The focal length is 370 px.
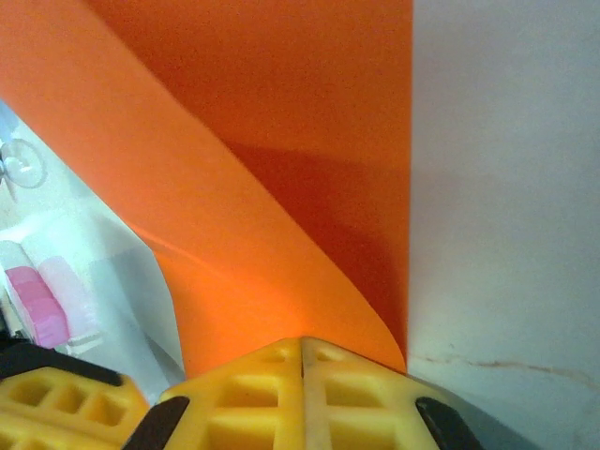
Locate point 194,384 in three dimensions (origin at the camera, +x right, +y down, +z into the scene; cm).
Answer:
(-1.9, 3.0, 6.8)

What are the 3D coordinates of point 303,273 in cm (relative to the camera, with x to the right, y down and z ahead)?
(0.1, 1.1, 8.5)

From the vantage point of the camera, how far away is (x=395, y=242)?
0.067 meters

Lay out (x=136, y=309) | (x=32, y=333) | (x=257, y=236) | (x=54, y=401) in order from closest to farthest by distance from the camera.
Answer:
(x=257, y=236), (x=54, y=401), (x=136, y=309), (x=32, y=333)

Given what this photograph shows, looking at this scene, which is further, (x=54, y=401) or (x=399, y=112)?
(x=54, y=401)

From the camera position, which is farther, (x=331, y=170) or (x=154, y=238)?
(x=154, y=238)

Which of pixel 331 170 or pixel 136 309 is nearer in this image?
pixel 331 170

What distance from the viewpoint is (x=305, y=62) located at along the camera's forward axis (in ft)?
0.221

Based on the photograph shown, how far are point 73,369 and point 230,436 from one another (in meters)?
0.098

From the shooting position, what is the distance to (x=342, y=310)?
0.265 feet

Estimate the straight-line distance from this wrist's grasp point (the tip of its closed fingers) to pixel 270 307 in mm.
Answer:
16

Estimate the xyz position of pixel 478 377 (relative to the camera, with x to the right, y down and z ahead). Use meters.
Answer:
(0.031, 0.026, 0.063)

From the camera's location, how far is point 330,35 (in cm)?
6.3

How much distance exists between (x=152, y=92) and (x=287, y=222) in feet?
0.162

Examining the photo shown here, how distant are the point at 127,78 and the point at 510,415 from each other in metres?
0.112

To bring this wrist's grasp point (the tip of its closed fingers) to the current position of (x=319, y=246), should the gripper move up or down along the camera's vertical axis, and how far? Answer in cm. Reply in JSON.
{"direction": "up", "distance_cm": 2.9}

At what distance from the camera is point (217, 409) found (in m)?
0.061

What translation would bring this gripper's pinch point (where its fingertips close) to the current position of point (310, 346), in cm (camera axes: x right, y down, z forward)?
(0.2, -0.6, -0.9)

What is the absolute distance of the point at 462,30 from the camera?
0.169ft

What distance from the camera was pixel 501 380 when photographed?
0.061 meters

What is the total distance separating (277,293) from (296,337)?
0.012 metres

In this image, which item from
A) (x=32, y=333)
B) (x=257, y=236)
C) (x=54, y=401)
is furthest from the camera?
(x=32, y=333)

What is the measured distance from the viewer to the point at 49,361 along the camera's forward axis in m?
0.128

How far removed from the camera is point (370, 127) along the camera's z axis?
6.4cm

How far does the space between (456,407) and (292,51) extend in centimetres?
7.3

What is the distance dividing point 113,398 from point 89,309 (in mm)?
149

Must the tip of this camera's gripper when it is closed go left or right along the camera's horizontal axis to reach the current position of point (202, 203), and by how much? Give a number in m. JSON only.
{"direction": "left", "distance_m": 0.028}
